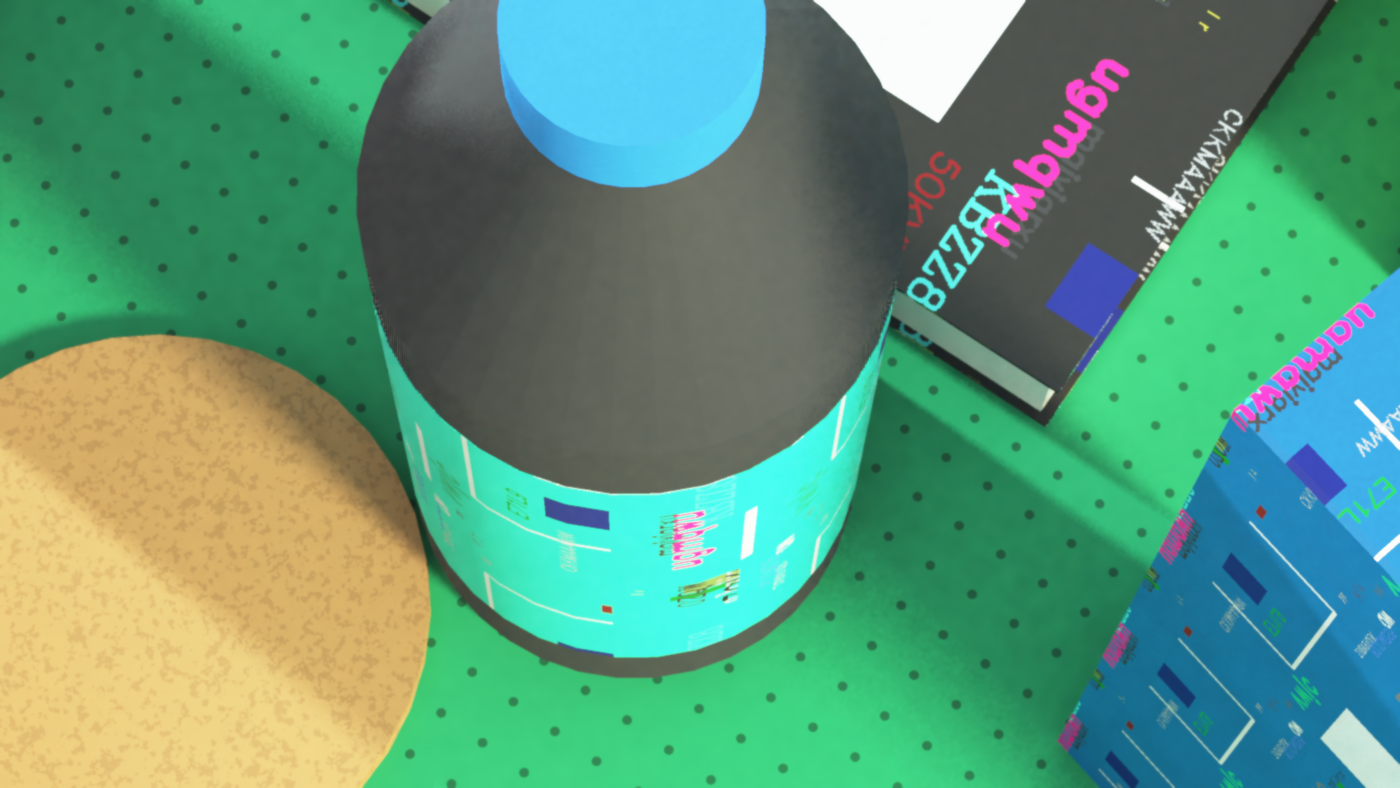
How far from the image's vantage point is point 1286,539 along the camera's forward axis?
413 mm

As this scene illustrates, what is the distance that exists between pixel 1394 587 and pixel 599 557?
137 millimetres

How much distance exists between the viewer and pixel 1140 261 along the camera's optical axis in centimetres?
57.1

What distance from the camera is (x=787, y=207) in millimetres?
437

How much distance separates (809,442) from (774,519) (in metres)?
0.028

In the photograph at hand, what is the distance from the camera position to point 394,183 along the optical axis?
0.451 metres

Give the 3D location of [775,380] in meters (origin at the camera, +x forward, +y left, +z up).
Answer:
(0.449, -0.009, 0.002)

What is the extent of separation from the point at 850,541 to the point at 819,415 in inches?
4.40

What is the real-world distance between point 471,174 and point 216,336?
0.159 meters

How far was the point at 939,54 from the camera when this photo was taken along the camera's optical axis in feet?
1.905

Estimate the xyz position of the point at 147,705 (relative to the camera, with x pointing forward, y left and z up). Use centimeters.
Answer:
(56.3, 8.5, -4.8)

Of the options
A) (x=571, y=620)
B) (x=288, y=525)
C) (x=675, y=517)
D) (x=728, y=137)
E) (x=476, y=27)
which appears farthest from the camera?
(x=288, y=525)

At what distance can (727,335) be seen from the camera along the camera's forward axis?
44.1cm

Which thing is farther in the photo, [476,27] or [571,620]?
[571,620]

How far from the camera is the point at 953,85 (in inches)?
22.80

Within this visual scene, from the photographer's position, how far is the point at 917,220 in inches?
22.53

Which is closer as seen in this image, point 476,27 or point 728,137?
point 728,137

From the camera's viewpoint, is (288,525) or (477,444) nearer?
(477,444)

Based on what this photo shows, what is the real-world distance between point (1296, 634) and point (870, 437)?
157mm

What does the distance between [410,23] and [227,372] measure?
67 millimetres

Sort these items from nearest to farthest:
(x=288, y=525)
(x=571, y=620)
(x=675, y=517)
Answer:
1. (x=675, y=517)
2. (x=571, y=620)
3. (x=288, y=525)

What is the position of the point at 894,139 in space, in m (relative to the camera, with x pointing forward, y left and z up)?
(0.461, -0.024, 0.032)

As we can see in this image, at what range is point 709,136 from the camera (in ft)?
1.342
